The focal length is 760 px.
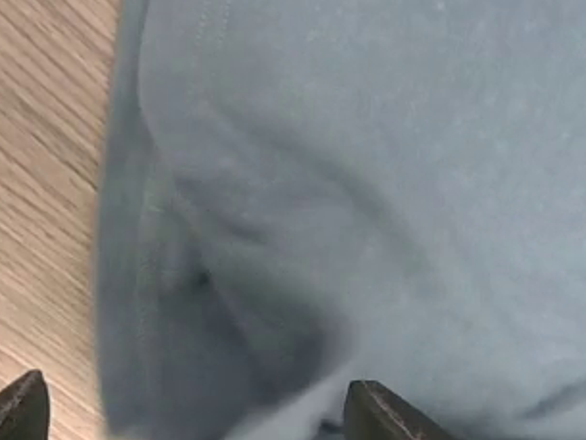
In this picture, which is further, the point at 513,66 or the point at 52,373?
the point at 513,66

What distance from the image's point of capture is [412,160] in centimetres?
25.1

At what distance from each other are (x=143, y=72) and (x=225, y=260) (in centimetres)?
6.2

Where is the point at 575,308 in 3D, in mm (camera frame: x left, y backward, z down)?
(-100, -277, 32)

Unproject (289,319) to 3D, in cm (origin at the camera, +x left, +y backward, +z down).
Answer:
(0.1, -24.8, 3.3)

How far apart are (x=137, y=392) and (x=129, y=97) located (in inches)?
3.64

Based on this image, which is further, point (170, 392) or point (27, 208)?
point (170, 392)

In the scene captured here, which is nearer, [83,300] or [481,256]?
[83,300]

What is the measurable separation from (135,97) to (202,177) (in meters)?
0.031

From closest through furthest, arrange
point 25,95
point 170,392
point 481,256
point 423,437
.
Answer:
point 423,437 → point 25,95 → point 170,392 → point 481,256

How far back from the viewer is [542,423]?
281 mm

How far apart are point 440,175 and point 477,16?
1.97 inches

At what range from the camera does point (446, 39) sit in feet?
0.815

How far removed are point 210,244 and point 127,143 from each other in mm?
40

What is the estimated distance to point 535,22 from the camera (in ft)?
0.840

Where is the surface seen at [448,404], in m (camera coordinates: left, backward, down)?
(-0.055, -0.269, 0.066)

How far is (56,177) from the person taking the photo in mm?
221

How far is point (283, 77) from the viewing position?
0.773ft

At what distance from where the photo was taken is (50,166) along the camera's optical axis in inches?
8.65

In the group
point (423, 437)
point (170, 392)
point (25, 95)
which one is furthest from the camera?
point (170, 392)

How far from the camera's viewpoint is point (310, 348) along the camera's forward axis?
25.1 centimetres

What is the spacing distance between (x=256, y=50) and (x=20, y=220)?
8.7 centimetres

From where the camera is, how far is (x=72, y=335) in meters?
0.228
